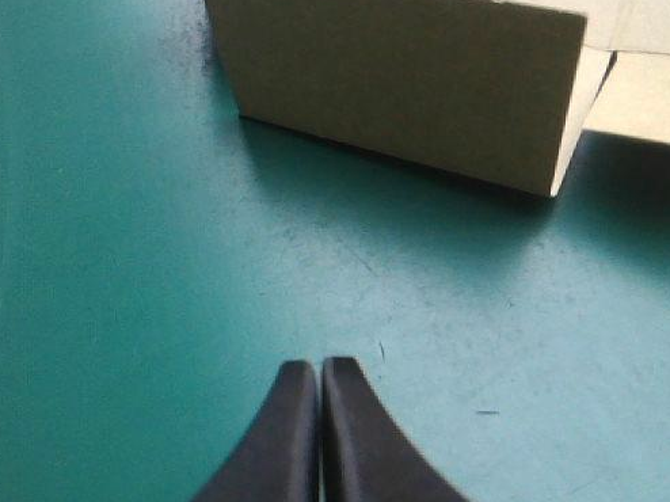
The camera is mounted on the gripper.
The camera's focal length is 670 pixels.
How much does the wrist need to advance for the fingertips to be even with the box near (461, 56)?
18.1 centimeters

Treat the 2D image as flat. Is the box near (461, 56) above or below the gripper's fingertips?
Above

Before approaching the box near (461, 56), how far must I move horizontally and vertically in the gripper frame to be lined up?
6.2 centimeters right, 4.2 centimeters up

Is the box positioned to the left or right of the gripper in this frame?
Right

